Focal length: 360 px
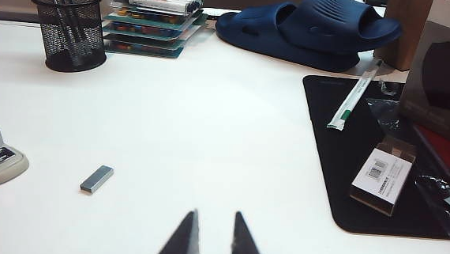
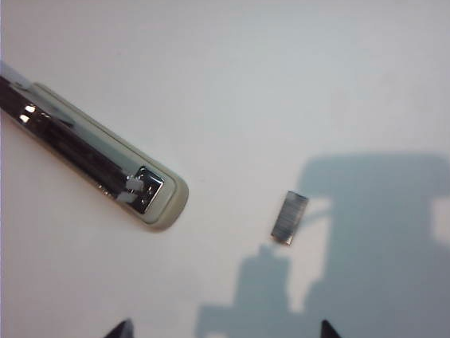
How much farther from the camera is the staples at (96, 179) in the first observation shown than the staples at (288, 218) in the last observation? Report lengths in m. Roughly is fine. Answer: 0.11 m
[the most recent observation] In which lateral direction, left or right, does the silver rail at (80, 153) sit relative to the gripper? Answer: left
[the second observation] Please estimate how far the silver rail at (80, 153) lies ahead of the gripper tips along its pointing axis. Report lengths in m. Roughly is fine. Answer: ~0.14 m
